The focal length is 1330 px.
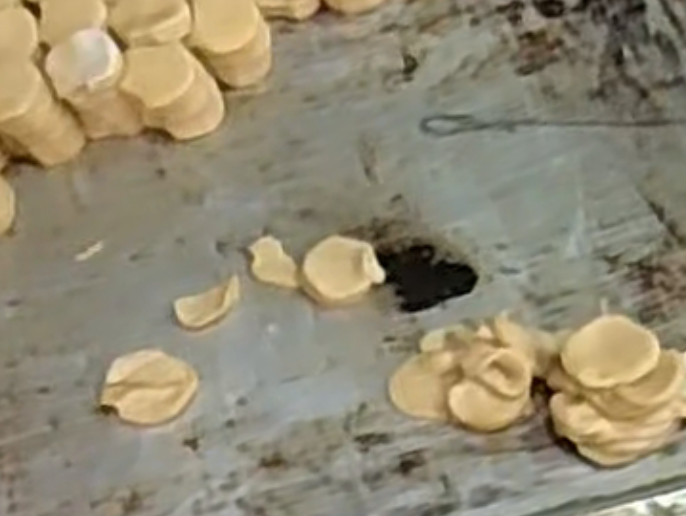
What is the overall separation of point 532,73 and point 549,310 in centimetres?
13.2

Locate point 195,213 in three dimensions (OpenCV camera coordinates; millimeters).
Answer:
(-62, -19, 561)

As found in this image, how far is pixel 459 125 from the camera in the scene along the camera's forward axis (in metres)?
0.58

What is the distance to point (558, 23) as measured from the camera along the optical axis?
0.62m

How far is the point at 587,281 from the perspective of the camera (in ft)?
1.72

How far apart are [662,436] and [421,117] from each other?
192 mm

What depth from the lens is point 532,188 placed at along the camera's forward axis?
561 millimetres

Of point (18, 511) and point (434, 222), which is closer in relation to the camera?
point (18, 511)

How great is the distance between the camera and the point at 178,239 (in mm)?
551

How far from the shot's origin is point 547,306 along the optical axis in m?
0.52

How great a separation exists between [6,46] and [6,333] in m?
0.13

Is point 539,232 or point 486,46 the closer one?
point 539,232

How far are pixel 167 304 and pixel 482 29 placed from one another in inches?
8.14

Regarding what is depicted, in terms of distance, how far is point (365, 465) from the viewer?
47.8cm

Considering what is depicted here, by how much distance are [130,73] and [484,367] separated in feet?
0.66

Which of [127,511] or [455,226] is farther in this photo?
[455,226]

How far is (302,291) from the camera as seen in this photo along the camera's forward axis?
0.53 meters

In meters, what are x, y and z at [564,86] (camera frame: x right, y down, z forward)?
(0.099, -0.076, 0.595)

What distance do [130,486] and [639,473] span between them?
180mm

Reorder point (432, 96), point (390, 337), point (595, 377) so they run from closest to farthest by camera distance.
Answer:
1. point (595, 377)
2. point (390, 337)
3. point (432, 96)

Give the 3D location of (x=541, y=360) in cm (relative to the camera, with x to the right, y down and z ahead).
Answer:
(7.3, 3.7, 48.6)

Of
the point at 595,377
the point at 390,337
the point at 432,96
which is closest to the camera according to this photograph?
the point at 595,377

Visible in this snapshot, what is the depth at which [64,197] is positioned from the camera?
569 mm
